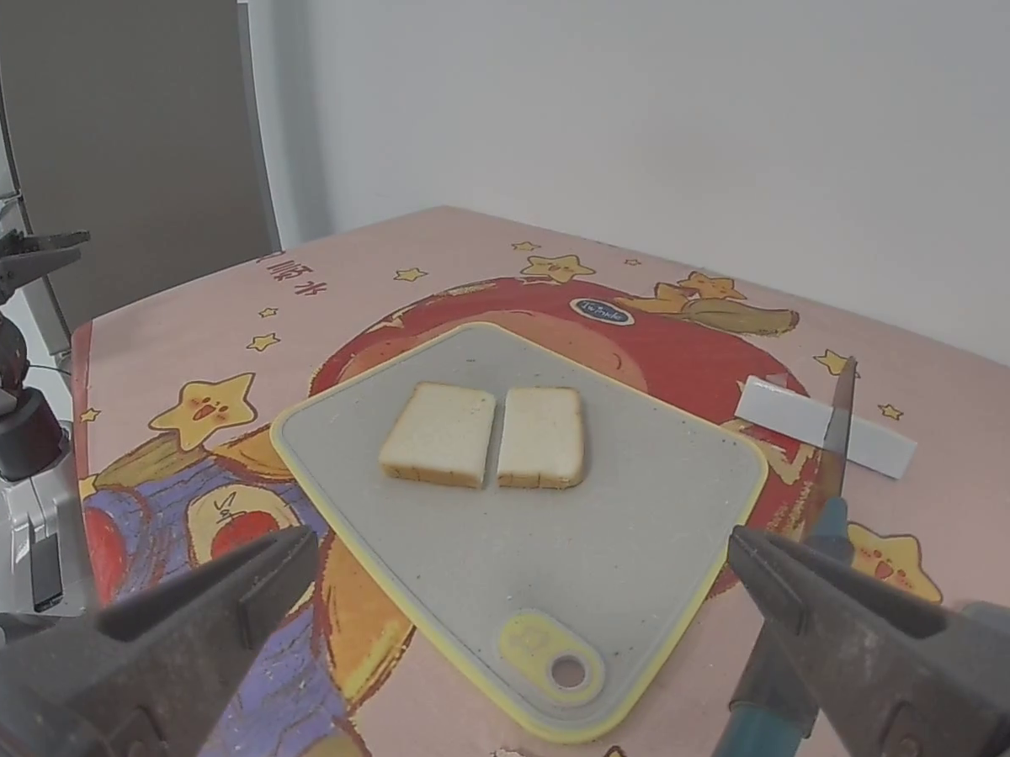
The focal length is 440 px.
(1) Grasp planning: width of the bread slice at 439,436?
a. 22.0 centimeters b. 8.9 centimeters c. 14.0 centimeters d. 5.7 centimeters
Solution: d
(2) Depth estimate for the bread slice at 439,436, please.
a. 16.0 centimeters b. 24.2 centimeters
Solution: b
